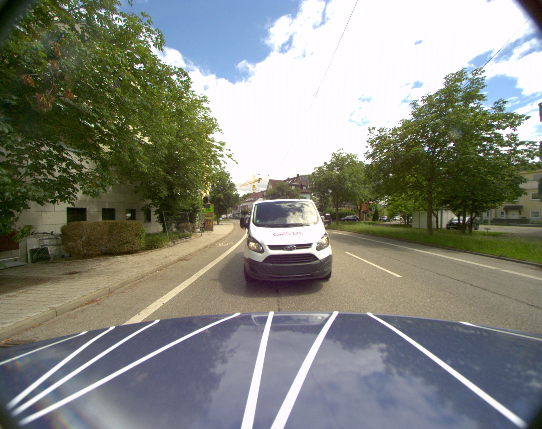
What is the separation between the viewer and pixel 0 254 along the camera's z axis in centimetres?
578

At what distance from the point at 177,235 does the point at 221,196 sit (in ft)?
63.2

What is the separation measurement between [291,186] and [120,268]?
1815 inches

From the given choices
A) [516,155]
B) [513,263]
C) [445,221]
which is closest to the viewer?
[513,263]

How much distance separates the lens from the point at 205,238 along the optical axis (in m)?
14.9

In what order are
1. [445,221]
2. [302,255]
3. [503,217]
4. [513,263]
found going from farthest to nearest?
[503,217] > [445,221] > [513,263] > [302,255]

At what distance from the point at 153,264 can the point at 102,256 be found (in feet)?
7.91

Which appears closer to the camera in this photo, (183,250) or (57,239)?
(57,239)

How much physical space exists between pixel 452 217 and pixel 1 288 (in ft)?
109

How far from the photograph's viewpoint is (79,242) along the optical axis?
269 inches

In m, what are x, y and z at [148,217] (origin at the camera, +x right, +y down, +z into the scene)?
(-8.58, 0.03, 13.26)

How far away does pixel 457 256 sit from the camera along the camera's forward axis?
25.0 feet

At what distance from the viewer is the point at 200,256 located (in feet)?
28.0

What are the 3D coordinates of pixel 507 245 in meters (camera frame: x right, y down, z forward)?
(10.12, 1.25, 8.19)

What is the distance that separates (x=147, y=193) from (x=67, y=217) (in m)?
3.31

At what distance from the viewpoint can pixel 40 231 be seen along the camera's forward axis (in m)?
7.00

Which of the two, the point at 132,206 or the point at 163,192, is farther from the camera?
the point at 132,206

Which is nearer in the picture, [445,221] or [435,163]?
[435,163]

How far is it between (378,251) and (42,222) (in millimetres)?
13375

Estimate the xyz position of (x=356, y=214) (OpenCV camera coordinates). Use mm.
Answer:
(19814, -558, 44516)

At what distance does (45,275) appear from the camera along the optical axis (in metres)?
5.79

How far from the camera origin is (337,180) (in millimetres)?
19527

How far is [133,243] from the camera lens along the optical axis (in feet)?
26.2
